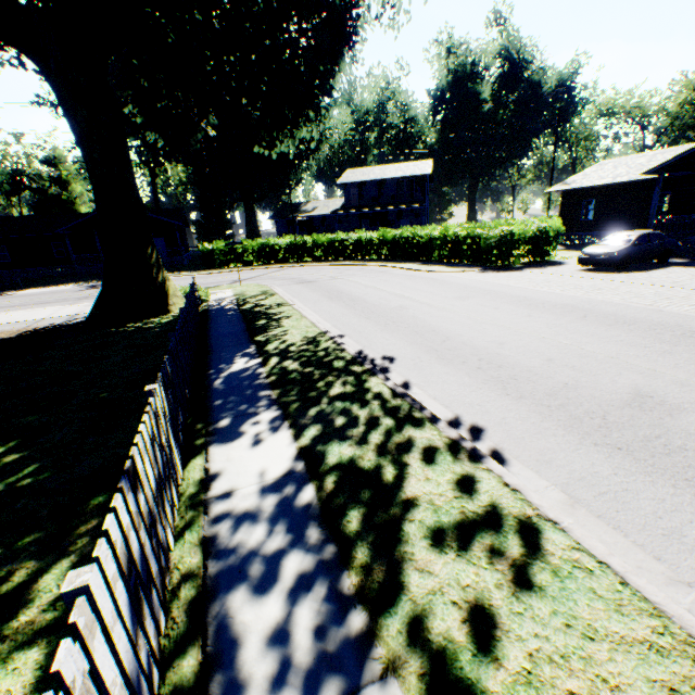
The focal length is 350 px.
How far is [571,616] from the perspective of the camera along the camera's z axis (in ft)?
8.22

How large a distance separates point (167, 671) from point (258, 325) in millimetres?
9322

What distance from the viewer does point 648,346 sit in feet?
24.1

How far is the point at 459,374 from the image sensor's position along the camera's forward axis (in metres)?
6.80

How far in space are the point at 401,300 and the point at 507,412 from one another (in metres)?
8.69

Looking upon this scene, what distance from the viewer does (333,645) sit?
2.45 meters

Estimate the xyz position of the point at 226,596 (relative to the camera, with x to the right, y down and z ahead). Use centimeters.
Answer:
(-99, 203, 283)

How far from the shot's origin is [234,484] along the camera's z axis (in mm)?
4094

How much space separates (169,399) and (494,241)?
19.9m

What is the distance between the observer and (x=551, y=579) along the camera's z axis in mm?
2768

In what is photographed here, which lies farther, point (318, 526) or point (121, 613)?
point (318, 526)

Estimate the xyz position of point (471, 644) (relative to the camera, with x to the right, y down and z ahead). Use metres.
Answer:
(0.85, 2.04, 2.38)

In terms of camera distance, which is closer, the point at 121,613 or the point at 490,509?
the point at 121,613

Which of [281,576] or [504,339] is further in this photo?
[504,339]

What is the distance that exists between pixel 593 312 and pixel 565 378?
5196mm

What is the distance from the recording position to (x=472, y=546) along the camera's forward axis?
309cm

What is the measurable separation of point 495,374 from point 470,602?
184 inches

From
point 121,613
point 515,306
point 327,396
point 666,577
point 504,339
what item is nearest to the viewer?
point 121,613

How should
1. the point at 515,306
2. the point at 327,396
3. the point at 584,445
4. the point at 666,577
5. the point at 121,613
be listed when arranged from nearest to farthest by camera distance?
the point at 121,613 → the point at 666,577 → the point at 584,445 → the point at 327,396 → the point at 515,306

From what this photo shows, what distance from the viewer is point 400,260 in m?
27.2

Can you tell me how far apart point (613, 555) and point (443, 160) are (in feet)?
264

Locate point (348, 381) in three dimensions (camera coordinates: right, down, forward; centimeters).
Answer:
(1, 65, 657)

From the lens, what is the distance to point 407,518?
3438 mm
